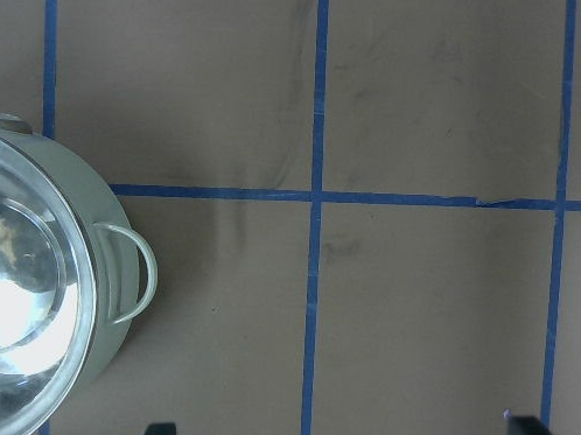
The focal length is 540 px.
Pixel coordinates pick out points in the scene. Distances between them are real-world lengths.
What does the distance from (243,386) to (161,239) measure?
158 millimetres

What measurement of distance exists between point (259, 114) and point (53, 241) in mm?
209

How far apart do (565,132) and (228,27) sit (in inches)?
13.15

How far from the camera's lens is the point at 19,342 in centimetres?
44.4

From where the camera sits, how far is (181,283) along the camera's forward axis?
50.1 centimetres

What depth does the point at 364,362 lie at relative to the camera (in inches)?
20.23

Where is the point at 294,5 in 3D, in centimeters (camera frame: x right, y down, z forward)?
(0.4, -19.4, 49.5)

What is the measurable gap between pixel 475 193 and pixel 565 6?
19.6 centimetres

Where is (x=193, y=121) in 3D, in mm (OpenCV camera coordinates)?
(-89, -87, 495)

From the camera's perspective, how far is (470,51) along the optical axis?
506 millimetres

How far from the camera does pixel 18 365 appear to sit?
1.445 feet

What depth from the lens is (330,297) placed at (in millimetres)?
509

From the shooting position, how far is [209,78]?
494 mm

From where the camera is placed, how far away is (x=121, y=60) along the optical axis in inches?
19.27

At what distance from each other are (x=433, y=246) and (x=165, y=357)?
274mm

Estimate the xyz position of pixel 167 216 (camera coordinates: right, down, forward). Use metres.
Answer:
(-0.113, -0.001, 0.498)

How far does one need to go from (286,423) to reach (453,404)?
16.4 centimetres

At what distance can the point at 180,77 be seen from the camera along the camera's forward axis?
0.493m
